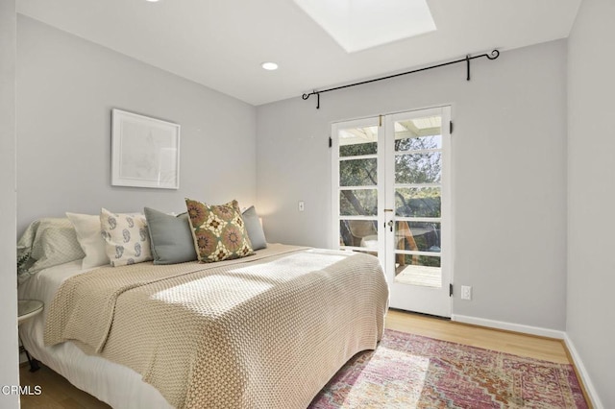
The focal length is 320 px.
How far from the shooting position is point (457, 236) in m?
2.93

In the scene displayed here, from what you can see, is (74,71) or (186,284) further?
(74,71)

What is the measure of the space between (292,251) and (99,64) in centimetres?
219

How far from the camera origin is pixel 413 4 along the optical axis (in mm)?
2471

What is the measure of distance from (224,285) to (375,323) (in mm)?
1291

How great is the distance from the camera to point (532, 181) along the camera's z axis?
2627mm

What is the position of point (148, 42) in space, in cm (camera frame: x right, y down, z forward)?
(-127, -129, 257)

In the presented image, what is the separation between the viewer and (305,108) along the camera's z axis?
3.82 metres

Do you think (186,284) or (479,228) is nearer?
(186,284)

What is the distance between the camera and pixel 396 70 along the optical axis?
10.4 ft

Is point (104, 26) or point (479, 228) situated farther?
point (479, 228)

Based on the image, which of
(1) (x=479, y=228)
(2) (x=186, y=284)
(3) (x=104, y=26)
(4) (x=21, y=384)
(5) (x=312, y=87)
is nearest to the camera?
(2) (x=186, y=284)

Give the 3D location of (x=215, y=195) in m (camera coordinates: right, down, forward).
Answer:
(-1.04, -0.10, 3.64)

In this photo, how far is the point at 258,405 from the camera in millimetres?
1266

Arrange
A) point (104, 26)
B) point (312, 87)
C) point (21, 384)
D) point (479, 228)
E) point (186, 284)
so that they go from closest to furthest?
point (186, 284), point (21, 384), point (104, 26), point (479, 228), point (312, 87)

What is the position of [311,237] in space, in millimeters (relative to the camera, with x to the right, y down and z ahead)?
(51, 390, 3791)

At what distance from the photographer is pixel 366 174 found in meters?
3.43

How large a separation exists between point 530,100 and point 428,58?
92 cm

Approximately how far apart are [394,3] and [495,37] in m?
0.84

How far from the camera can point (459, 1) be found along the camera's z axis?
2080 mm

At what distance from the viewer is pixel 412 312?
3184mm

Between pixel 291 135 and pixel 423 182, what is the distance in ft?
5.46

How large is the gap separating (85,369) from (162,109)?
2267mm
